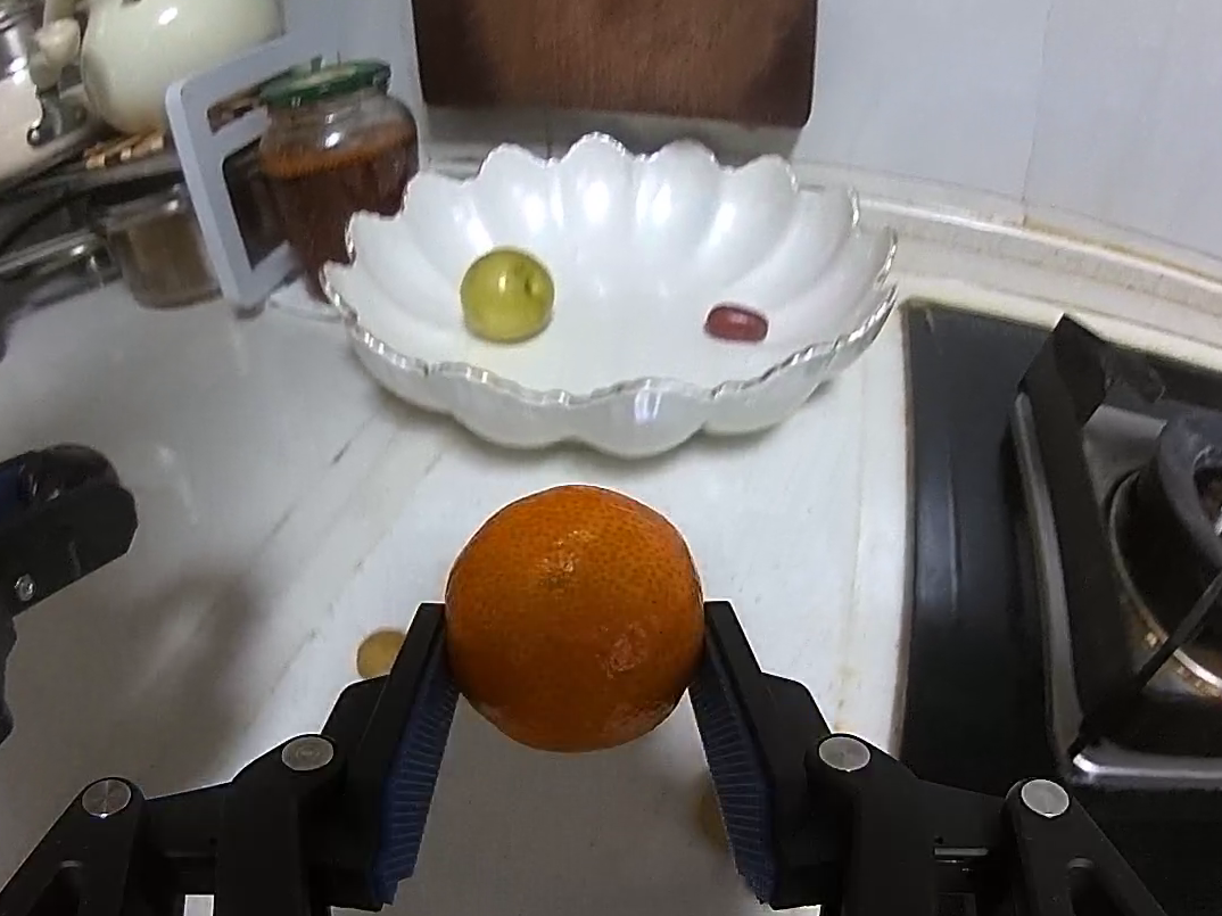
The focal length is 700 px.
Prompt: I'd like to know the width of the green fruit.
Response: About 4.7 centimeters.

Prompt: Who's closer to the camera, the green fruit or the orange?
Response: The orange.

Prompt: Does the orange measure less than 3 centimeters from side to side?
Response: No.

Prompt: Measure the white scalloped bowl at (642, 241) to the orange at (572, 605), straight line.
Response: About 37.0 centimeters.

